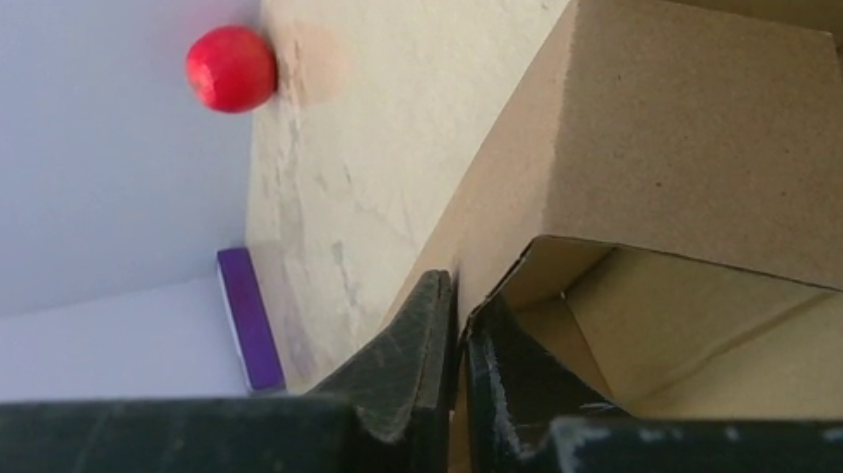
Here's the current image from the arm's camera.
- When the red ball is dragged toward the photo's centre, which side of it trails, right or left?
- Left.
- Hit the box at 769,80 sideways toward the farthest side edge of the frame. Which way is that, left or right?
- Left.
